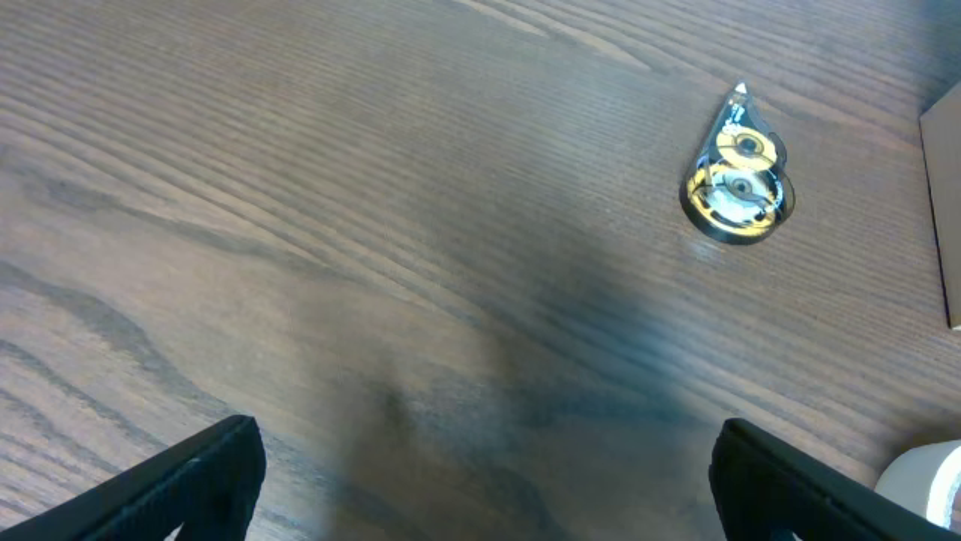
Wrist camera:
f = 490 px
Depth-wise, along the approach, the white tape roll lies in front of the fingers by 1.6 inches.
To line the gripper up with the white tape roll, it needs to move 5.6 inches to the right.
